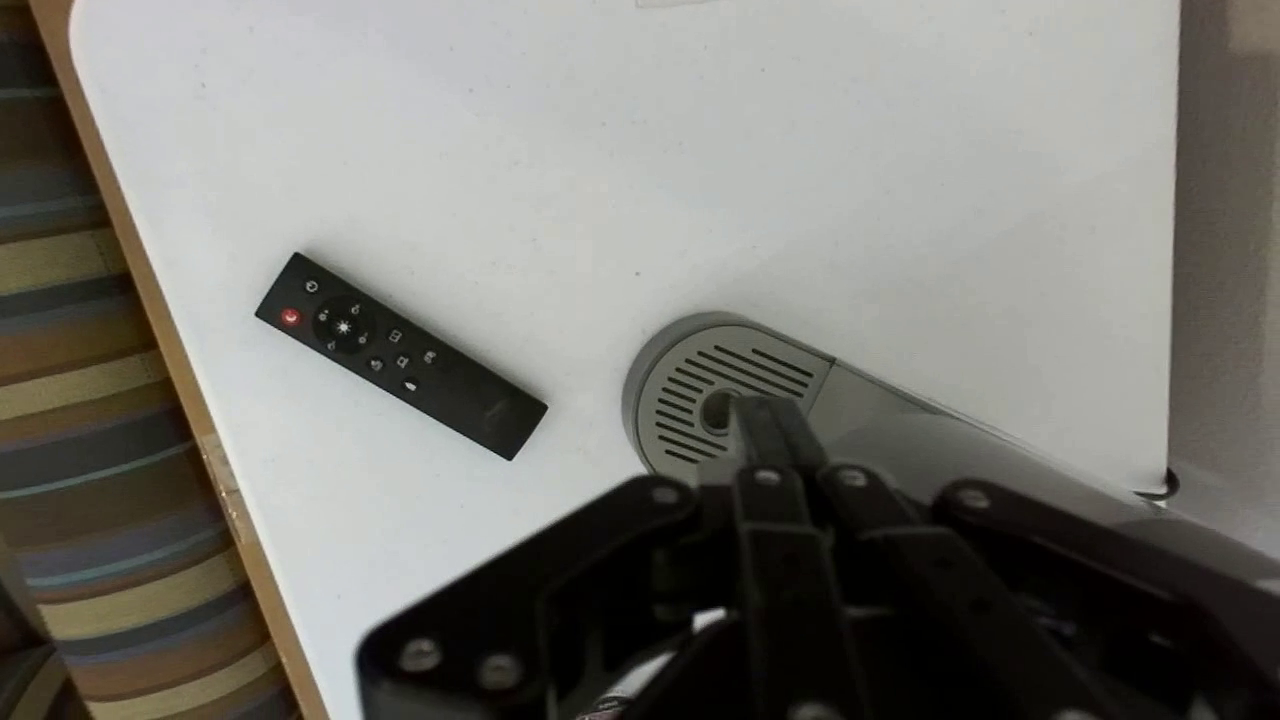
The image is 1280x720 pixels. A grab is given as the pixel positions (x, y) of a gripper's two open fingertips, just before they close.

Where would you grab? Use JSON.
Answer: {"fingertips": [[380, 404], [443, 315]]}

